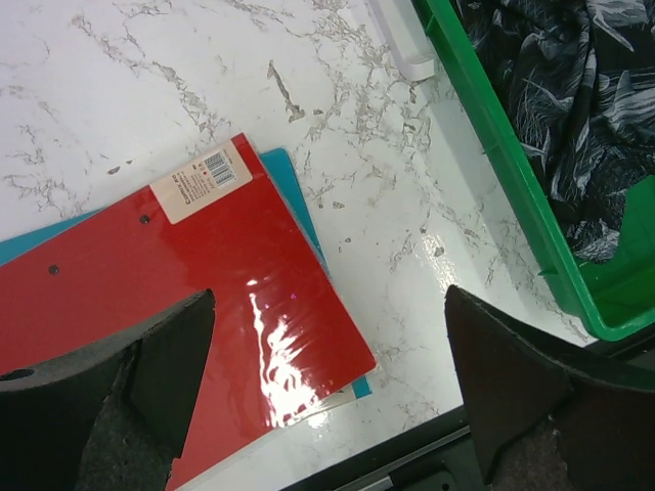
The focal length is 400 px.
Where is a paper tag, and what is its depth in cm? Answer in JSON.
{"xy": [217, 173], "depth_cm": 34.5}
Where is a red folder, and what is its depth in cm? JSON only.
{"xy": [288, 345], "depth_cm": 34.2}
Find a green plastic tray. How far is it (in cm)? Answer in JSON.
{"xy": [610, 296], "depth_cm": 36.9}
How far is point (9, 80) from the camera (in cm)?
36.6
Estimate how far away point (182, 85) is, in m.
0.373
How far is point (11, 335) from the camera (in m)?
0.331
